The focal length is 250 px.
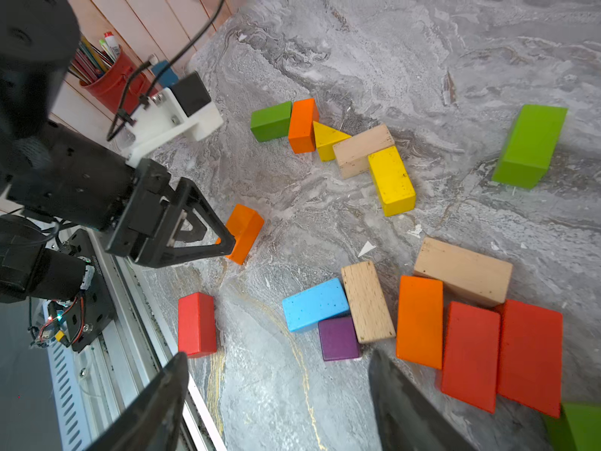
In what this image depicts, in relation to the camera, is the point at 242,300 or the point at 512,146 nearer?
the point at 512,146

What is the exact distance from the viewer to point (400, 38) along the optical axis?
1.201ft

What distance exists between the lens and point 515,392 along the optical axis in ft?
0.568

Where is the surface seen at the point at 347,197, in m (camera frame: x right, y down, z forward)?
(0.052, -0.030, 0.294)

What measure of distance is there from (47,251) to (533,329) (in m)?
0.514

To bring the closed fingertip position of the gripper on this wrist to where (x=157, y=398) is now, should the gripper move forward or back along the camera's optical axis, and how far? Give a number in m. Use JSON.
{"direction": "back", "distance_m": 0.032}

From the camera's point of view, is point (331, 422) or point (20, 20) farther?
point (331, 422)

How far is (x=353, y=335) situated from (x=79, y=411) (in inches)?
13.65

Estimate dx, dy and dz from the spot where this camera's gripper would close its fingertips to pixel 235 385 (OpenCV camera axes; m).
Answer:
(-0.059, 0.100, 0.155)

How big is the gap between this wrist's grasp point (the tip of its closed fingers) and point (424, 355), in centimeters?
14.2

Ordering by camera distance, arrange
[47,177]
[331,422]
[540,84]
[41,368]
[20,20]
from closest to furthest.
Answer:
[20,20] < [47,177] < [331,422] < [540,84] < [41,368]

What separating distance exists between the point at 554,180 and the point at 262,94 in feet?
1.233

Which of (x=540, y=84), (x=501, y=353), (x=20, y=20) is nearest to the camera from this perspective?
(x=20, y=20)

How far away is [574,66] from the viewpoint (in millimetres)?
276

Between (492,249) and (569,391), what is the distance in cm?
9.7

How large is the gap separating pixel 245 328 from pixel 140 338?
15.6 centimetres

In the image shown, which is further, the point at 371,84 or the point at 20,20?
the point at 371,84

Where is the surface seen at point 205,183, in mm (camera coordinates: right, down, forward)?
(-147, -60, 375)

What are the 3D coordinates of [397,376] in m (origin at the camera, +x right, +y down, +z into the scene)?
(0.030, 0.043, 0.081)

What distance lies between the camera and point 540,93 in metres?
0.275

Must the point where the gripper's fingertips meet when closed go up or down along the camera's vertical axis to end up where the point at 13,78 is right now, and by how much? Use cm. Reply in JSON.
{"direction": "up", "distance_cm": 11.0}

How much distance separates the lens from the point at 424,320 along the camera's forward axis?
0.200 m

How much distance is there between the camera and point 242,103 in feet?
1.391

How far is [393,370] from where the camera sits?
84 mm

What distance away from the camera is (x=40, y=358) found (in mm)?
340

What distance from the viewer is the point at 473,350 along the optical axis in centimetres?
18.6

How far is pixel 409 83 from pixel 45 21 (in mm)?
351
